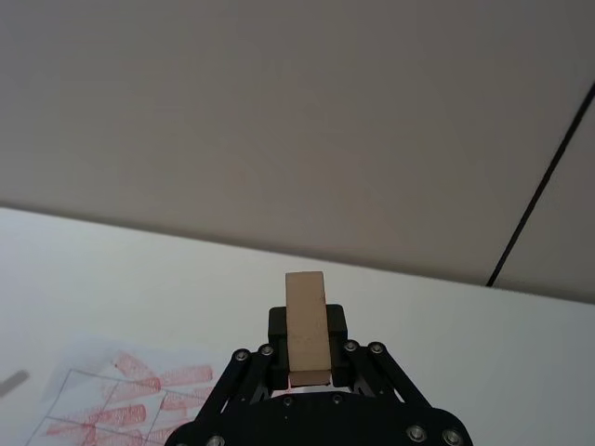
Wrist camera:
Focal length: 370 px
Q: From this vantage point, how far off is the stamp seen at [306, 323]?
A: 15.5 cm.
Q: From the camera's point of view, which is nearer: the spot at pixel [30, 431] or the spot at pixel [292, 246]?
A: The spot at pixel [30, 431].
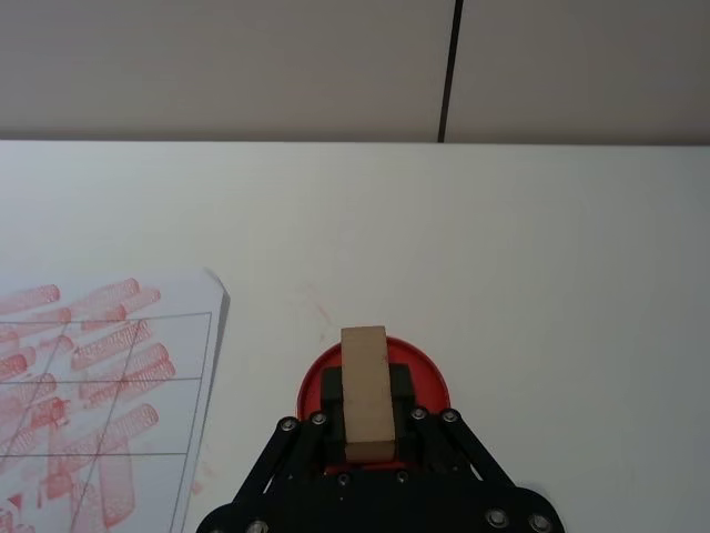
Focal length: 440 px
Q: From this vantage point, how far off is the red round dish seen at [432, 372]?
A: 19.5 cm.
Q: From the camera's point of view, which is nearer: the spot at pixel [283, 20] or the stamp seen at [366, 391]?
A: The stamp seen at [366, 391].
